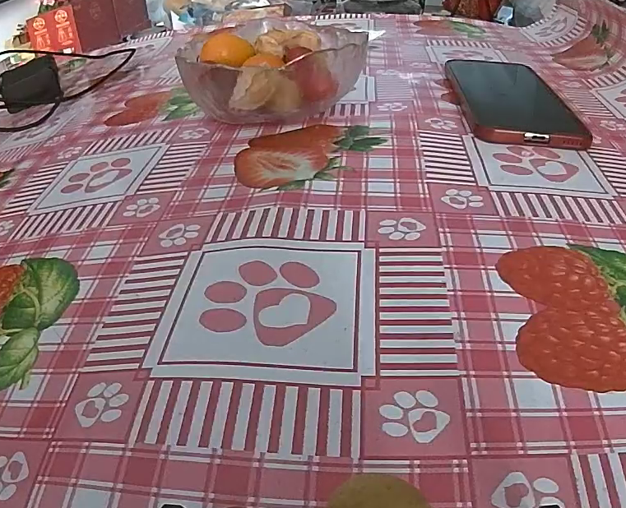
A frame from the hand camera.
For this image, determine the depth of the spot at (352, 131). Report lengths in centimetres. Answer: 29.6 centimeters
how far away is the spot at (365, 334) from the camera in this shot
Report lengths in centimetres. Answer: 16.3 centimeters
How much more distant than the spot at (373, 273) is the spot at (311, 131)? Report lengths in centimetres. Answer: 11.5 centimeters
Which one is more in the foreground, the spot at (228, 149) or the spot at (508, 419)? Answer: the spot at (508, 419)
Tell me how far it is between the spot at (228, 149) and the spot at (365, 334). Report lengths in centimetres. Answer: 17.3 centimeters
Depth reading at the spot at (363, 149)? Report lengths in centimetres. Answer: 27.6 centimeters
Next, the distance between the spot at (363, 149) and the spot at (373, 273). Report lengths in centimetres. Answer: 11.0 centimeters
